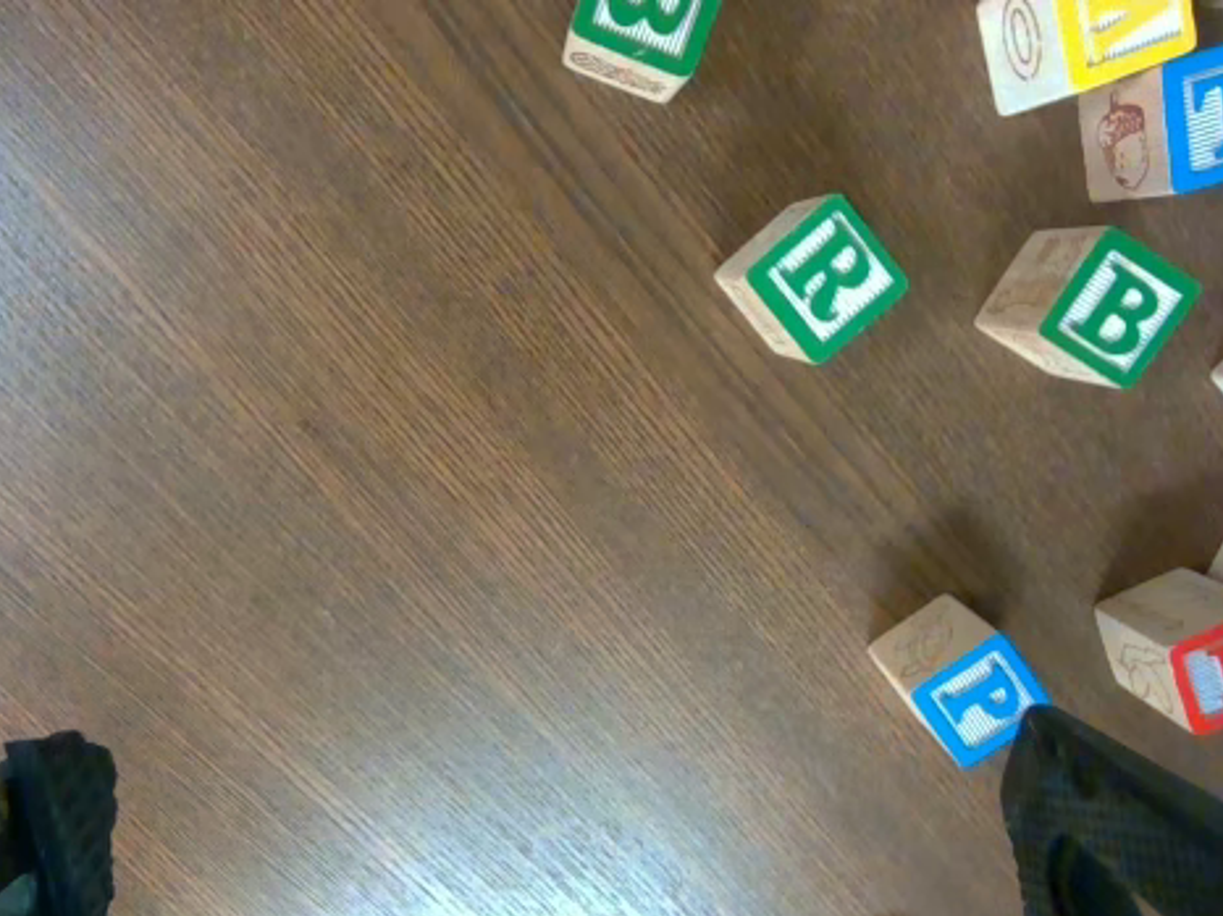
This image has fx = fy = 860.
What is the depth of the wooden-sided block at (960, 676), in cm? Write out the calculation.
Physical size ≈ 3.2 cm
Edge pixels: (914, 713), (1007, 640)
Apparent size = √((1007 − 914)² + (713 − 640)²) = 118 px
Depth = focal length × physical size / apparent size = 860 × 3.2 / 118 = 23.3 cm
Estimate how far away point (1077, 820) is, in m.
0.081
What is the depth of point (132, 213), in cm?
22.8
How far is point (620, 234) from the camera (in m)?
0.232
